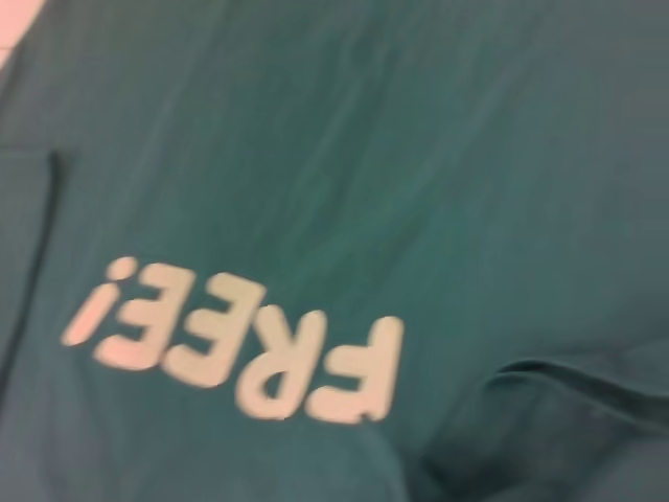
1. Are the camera and the spot at pixel <90, 442> separated by more than 20 cm? True or false?
true
2. Are the camera and the spot at pixel <209, 359> separated by more than 50 cm? True or false?
false
3. Are the camera and the spot at pixel <144, 60> separated by more than 20 cm? True or false?
true
4. Are the camera and the spot at pixel <498, 197> separated by more than 16 cm? True or false?
true
5. Are the camera and the spot at pixel <533, 190> separated by more than 10 cm? True or false?
true
6. Are the camera and the spot at pixel <625, 74> separated by more than 54 cm? True or false?
false
7. Less than 11 cm between the lens and the spot at pixel <289, 384>? True or false?
false
8. If you measured straight from the spot at pixel <209, 359> to the spot at pixel <90, 442> with a ruler, what would you get? [cm] Reply in plain English.
I get 6.6 cm.
